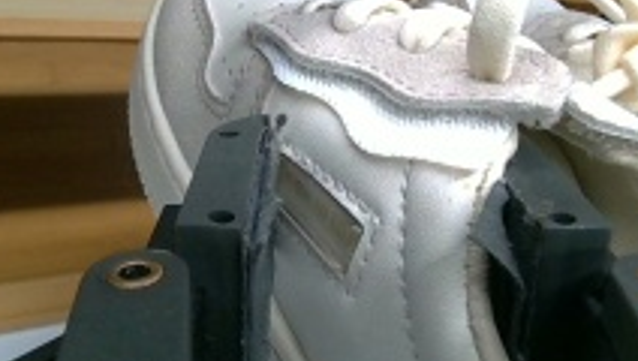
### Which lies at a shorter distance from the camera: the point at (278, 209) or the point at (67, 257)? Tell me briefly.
Should be the point at (278, 209).

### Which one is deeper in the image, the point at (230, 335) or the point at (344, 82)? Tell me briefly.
Looks like the point at (344, 82).

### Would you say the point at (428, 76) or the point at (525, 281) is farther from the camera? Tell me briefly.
The point at (428, 76), by depth.

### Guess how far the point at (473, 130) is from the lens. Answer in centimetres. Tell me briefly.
9.5 cm.

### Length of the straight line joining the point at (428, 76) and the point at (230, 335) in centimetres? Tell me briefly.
They're about 5.0 cm apart.

